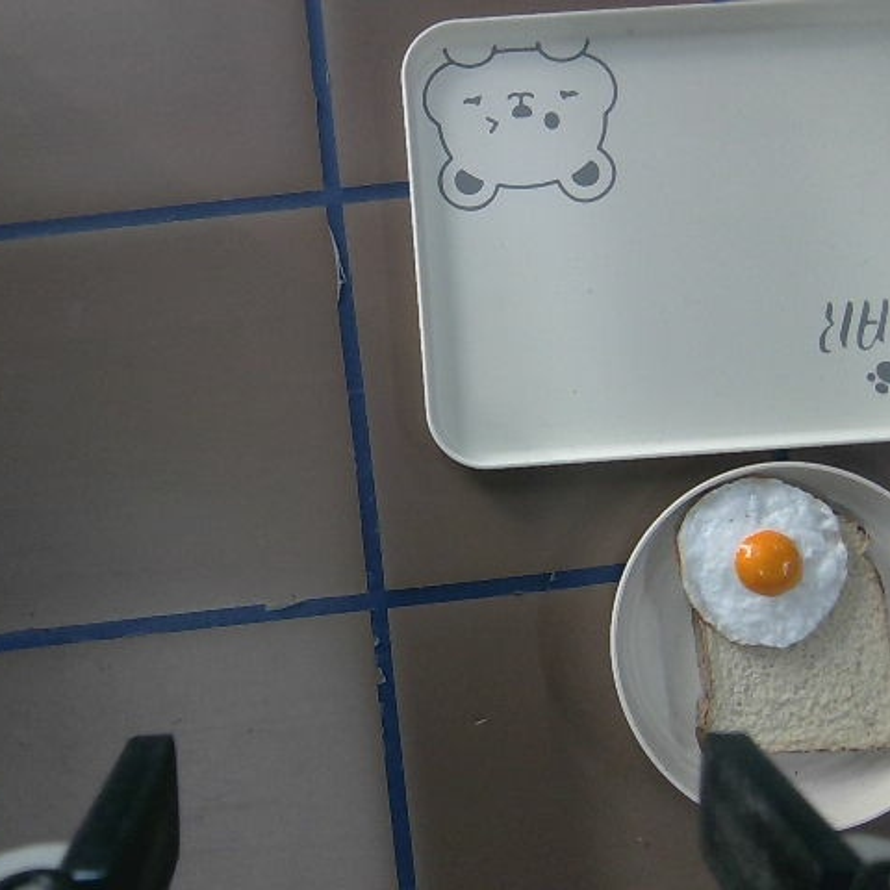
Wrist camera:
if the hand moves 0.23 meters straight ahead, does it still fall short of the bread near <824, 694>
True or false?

true

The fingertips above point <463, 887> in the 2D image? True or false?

true

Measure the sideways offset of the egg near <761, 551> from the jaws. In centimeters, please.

right by 19.9 centimeters

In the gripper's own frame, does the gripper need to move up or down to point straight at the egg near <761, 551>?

down

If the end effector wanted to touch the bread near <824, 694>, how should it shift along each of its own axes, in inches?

right by 9.4 inches, then down by 4.3 inches, then forward by 11.7 inches

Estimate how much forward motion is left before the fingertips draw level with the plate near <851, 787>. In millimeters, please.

about 292 millimeters

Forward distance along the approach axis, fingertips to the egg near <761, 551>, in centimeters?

about 29.5 centimeters

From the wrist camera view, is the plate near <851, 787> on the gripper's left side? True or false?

false

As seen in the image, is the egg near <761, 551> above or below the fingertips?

above

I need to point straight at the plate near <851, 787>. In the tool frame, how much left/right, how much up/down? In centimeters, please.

right by 25.4 centimeters, then down by 16.0 centimeters

